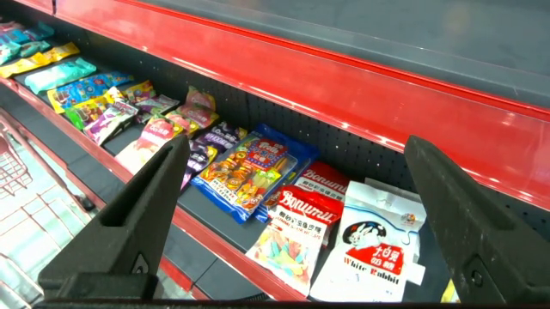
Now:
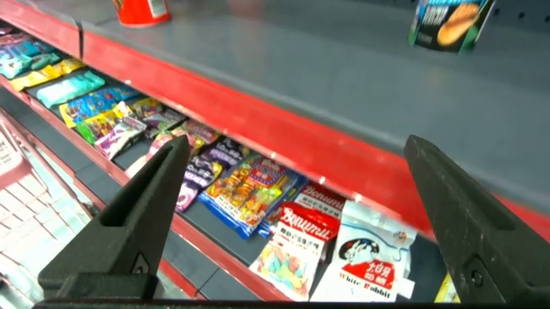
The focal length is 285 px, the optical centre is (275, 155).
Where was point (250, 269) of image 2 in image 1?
[247, 255]
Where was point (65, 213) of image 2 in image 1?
[56, 205]
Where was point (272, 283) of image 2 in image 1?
[271, 270]
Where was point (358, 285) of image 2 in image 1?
[364, 270]
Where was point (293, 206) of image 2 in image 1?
[293, 189]
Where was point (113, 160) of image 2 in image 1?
[102, 146]
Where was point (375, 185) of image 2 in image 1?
[396, 116]
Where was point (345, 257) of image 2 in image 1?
[349, 241]
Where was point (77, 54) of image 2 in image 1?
[51, 10]
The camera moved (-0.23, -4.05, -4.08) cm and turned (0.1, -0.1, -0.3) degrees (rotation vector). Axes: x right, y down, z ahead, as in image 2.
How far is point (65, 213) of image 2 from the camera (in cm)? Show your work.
Match in image 1: (56, 205)
Lens distortion: small
With the camera's turn undone = (56, 205) rotated by (-0.1, 0.1, 0.3) degrees = (56, 204)
Shift in x = 56 − 65 = -9 px, too small to triangulate
Estimated depth ≈ 121.3 cm
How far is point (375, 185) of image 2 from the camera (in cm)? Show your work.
Match in image 1: (396, 116)
Lens distortion: small
With the camera's turn undone = (396, 116) rotated by (-0.1, 0.1, 0.3) degrees = (397, 117)
Shift in y = 117 − 185 = -68 px
Pixels from centre = 117 − 155 = -38 px
Depth = (focal length × move down − pixels from centre × move ahead) ÷ shift = (285 × (-4.05) − (-38) × (-4.08)) ÷ (-68) = (-1154.25 − 155.04) ÷ (-68) = -1309.29 ÷ (-68) = 19.3 cm
